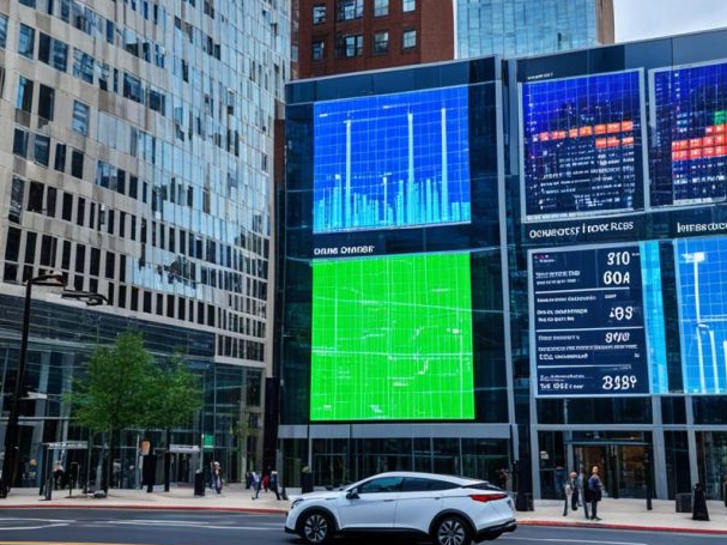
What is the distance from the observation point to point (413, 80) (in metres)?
49.6

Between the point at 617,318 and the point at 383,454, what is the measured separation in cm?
1508

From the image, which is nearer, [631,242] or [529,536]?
[529,536]

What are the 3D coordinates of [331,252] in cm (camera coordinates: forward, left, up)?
(5050, 189, 122)

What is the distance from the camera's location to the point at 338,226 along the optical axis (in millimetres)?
50398

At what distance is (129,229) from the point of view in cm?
6687

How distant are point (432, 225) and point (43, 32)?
3153 centimetres

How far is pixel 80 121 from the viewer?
205 feet

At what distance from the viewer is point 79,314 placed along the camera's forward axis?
5950cm

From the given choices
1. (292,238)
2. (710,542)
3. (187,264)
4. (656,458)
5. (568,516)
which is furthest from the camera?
(187,264)

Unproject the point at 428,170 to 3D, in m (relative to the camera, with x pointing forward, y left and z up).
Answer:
(48.71, -3.79, 5.93)

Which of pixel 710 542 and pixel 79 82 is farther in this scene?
pixel 79 82

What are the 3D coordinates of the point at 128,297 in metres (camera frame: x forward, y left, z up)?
(65.71, 17.87, -1.91)

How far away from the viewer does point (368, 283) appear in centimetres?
4923

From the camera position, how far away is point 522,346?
4581cm

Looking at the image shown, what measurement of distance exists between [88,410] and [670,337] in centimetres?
3183

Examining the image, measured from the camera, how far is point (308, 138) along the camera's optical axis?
52.0 metres

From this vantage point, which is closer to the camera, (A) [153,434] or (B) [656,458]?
(B) [656,458]

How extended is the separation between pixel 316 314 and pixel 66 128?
24728 mm

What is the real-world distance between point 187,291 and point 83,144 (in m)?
17.0

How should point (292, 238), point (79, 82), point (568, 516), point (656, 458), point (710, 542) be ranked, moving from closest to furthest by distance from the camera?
point (710, 542) → point (568, 516) → point (656, 458) → point (292, 238) → point (79, 82)

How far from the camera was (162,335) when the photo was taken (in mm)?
69439

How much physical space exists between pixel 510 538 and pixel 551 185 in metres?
27.4
